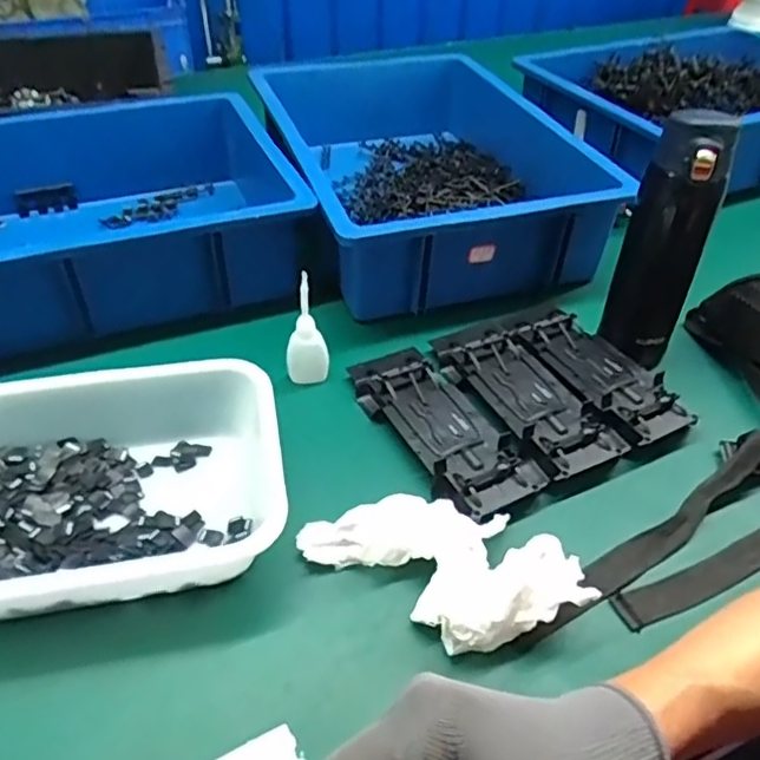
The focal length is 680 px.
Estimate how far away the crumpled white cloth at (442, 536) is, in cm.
45.7
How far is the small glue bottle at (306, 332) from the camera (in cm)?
57.7
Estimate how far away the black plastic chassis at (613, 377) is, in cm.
61.1
